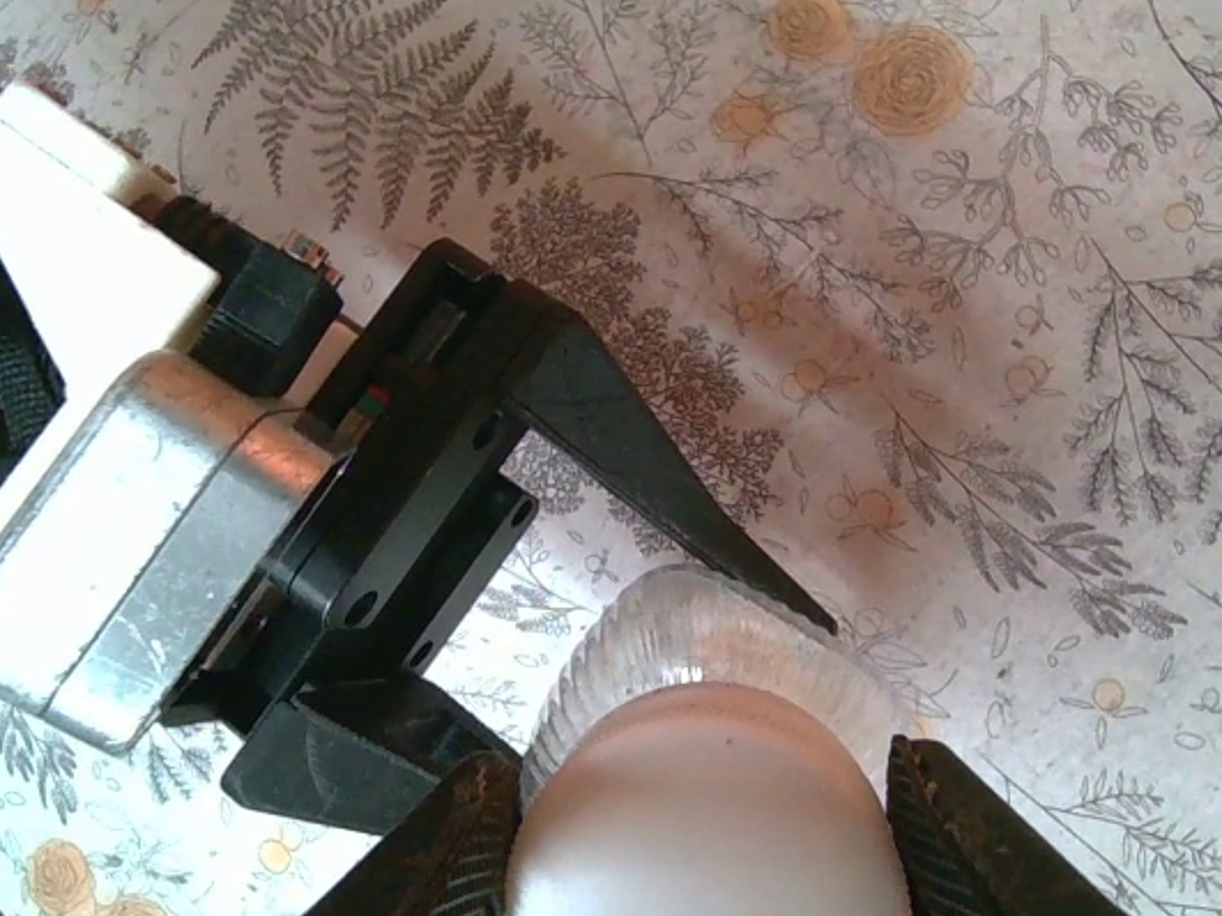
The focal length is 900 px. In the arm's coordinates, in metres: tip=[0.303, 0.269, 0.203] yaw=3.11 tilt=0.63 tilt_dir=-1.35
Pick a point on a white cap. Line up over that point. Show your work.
White cap: pixel (698, 875)
Spot straight below the gripper: (698, 791)
Offset right in the picture: about 0.002 m
Offset up in the picture: about -0.005 m
Picture right, in the arm's axes = (cos(yaw), sin(yaw)) = (cos(3.11), sin(3.11)) = (-1.000, 0.032)
Picture up, in the arm's axes = (-sin(yaw), cos(yaw)) = (-0.032, -1.000)
Move = offset right * picture right + offset up * picture up = 0.002 * (-1.000, 0.032) + (-0.005) * (-0.032, -1.000) = (-0.002, 0.005) m
Goal = tip + move = (0.303, 0.269) + (-0.002, 0.005) = (0.301, 0.274) m
Distance to move = sqrt((-0.002)^2 + 0.005^2) = 0.005 m
Lined up already (within 0.02 m)? 0.005 < 0.02, so yes
